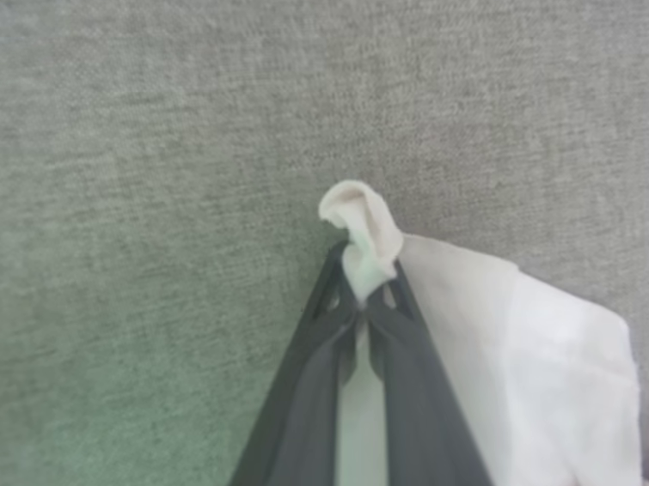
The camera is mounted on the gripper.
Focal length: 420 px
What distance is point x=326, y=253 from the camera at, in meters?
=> 0.096 meters.
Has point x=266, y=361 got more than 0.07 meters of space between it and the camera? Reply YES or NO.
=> YES.
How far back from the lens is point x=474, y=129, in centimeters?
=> 9.4 centimeters.
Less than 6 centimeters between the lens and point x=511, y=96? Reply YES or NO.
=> NO.
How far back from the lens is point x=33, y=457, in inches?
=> 3.9 inches.
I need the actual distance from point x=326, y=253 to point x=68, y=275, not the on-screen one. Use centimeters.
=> 5.2 centimeters.
